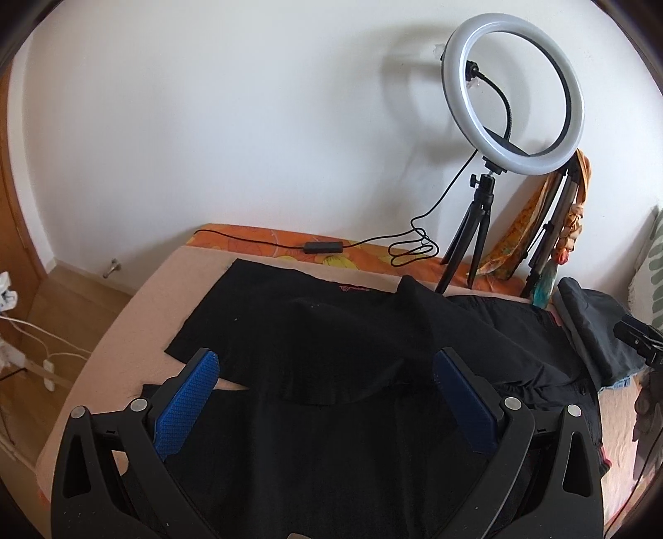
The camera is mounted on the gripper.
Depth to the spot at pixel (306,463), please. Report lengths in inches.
about 7.2 in
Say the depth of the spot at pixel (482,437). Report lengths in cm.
about 5.9 cm
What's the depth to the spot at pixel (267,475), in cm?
about 16.8 cm
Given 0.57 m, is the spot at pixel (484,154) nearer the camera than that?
yes
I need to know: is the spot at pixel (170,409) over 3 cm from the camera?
yes
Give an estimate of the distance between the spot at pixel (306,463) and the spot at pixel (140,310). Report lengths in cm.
about 31.3 cm
